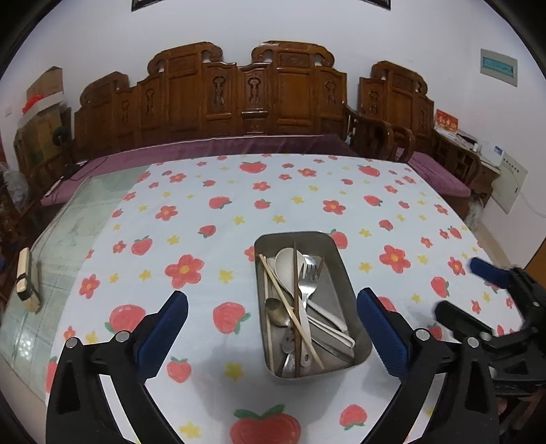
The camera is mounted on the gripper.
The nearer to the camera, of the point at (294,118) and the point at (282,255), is the point at (282,255).
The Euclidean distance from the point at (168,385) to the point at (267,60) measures 149.8 cm.
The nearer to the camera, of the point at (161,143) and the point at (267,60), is the point at (267,60).
